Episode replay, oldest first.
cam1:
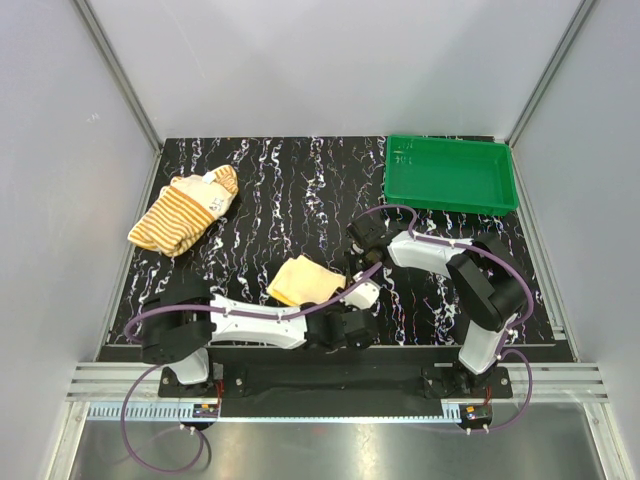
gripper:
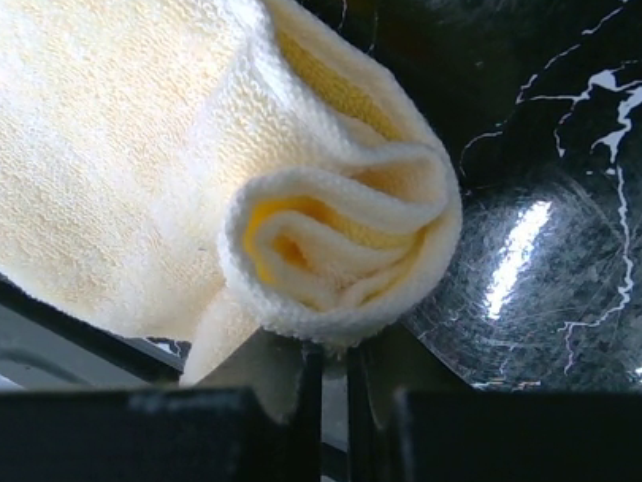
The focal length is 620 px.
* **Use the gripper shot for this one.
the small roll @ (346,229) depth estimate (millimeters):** 107
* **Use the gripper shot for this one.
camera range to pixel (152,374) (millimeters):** 297
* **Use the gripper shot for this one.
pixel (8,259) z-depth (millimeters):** 178
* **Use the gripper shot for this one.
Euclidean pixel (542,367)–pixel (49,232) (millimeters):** 133
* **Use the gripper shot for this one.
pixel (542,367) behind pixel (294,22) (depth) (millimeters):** 52
